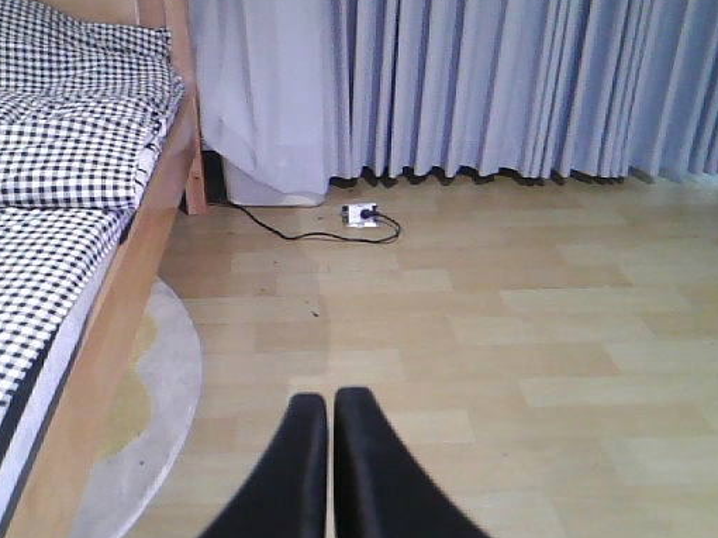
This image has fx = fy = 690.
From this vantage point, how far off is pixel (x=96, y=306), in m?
1.082m
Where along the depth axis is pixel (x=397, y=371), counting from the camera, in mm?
1606mm
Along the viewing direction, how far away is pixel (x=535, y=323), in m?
1.792m
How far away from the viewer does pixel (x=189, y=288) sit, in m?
1.889m
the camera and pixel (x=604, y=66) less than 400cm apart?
yes
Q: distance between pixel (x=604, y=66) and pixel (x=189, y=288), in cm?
153.9cm
